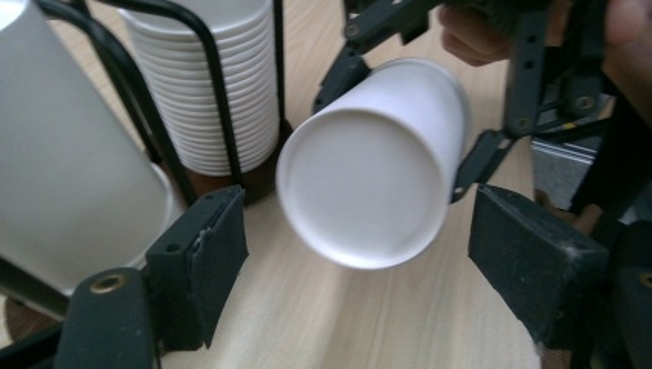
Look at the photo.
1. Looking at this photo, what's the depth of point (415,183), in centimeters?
It's 9.7 cm away.
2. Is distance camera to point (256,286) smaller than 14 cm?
No
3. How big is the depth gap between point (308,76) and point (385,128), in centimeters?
The gap is 22.6 cm.
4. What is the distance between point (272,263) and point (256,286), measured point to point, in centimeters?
1.7 cm or so.
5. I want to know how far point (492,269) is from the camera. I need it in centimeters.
That's 8.8 cm.
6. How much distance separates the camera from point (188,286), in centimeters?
6.7 cm.
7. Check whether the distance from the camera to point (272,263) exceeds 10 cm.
Yes
